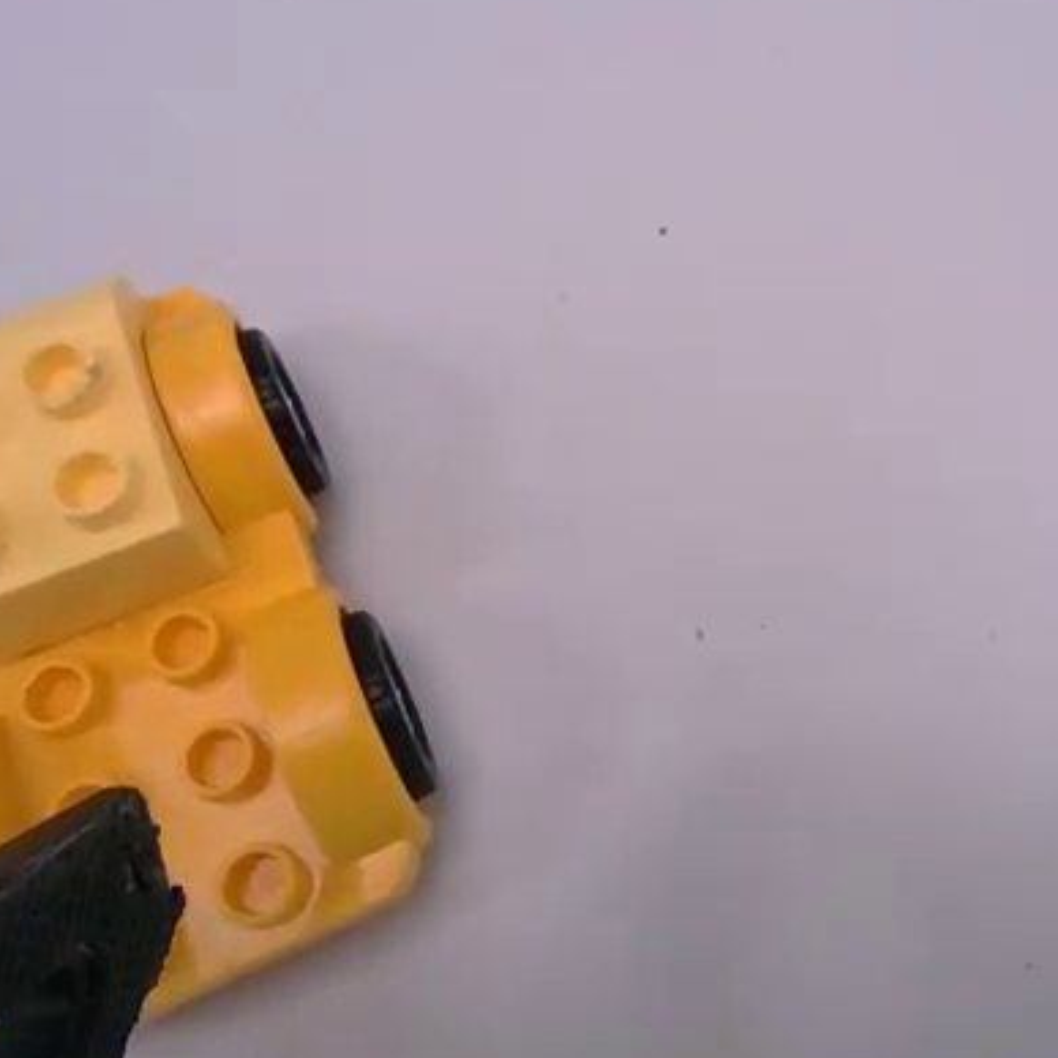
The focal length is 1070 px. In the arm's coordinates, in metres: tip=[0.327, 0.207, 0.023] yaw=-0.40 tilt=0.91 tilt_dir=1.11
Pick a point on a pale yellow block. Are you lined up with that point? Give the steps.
Pale yellow block: at (47, 514)
Going straight down, the gripper lands at: (654, 891)
Gap right in the picture ~ -0.074 m
Gap up in the picture ~ 0.039 m
Picture right, in the arm's axes = (cos(yaw), sin(yaw)) = (cos(-0.40), sin(-0.40)) = (0.921, -0.389)
Picture up, in the arm's axes = (-sin(yaw), cos(yaw)) = (0.389, 0.921)
Move = gap right * picture right + gap up * picture up = -0.074 * (0.921, -0.389) + 0.039 * (0.389, 0.921) = (-0.053, 0.065) m
New position = tip + move = (0.327, 0.207) + (-0.053, 0.065) = (0.274, 0.272) m
Distance to move = sqrt((-0.053)**2 + 0.065**2) = 0.084 m
Lined up (within 0.02 m)? 0.084 >= 0.02, so no
